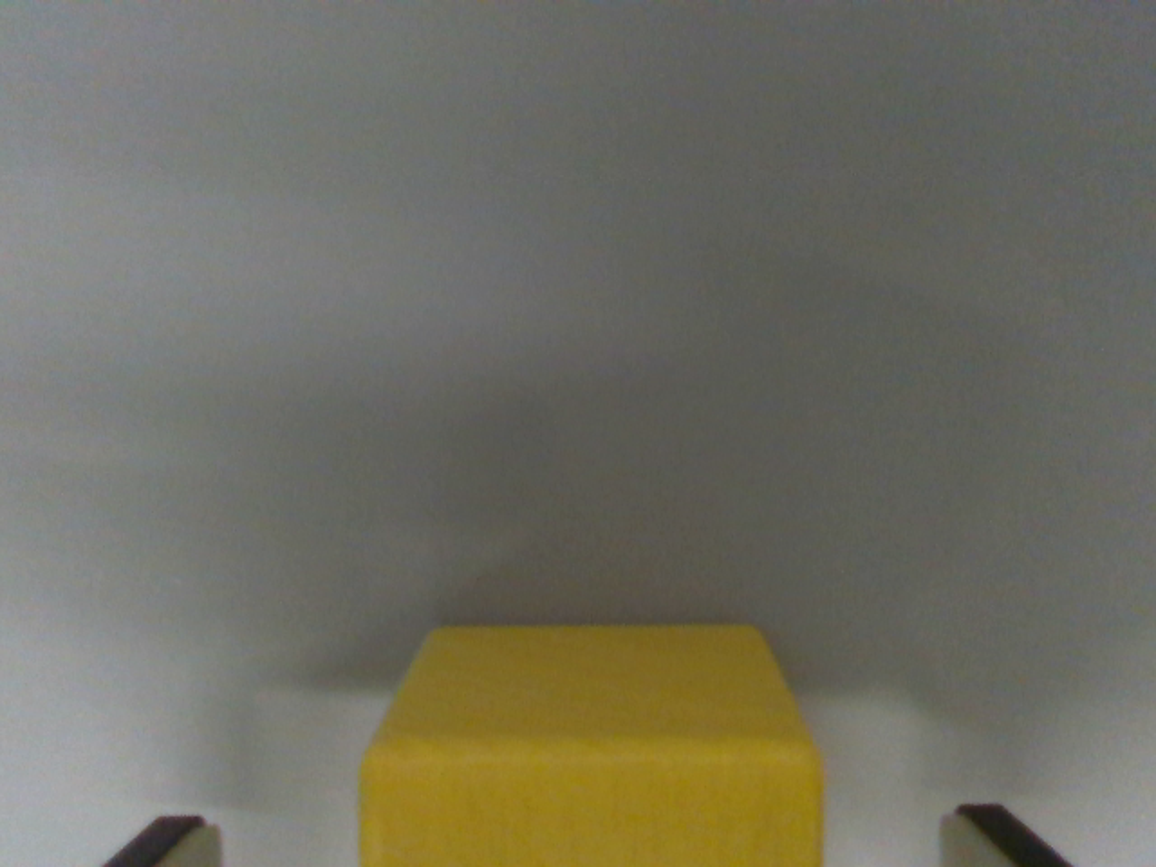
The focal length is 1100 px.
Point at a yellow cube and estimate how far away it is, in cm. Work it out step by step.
Pixel: (531, 745)
Endpoints: (371, 746), (813, 746)
Size in the image = 813 - 371 = 442 px
True size ≈ 4.1 cm
Distance from the camera = focal length · true size / size in the image = 1100 · 4.1 / 442 = 10.2 cm
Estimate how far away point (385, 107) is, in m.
0.134
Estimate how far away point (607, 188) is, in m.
0.135
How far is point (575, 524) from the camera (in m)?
0.140
